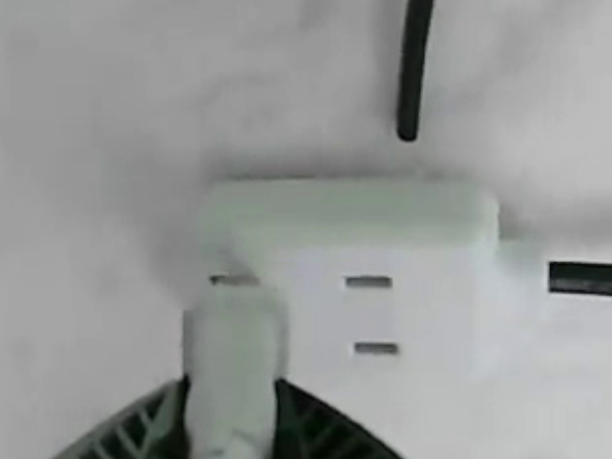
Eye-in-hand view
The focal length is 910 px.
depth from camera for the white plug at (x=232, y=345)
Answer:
Roughly 12 cm
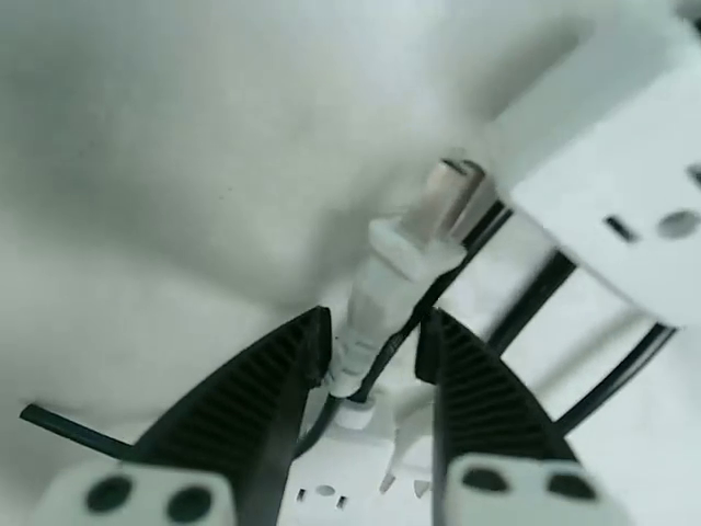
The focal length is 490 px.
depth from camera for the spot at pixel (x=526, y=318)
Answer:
Roughly 12 cm
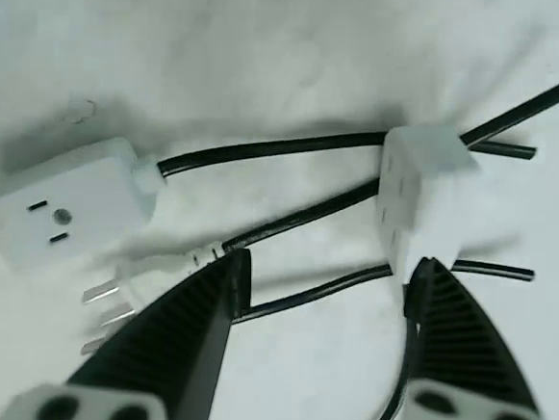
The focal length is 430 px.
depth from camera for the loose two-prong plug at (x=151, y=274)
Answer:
Roughly 17 cm
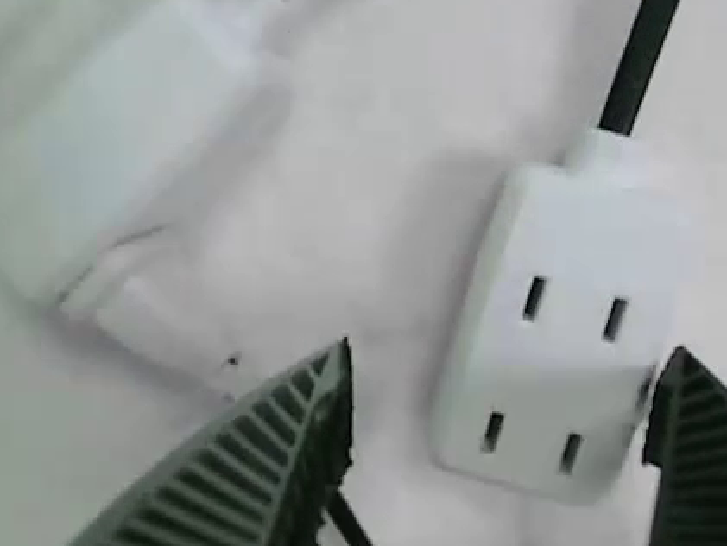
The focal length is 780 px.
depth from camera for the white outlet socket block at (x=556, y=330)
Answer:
Roughly 12 cm
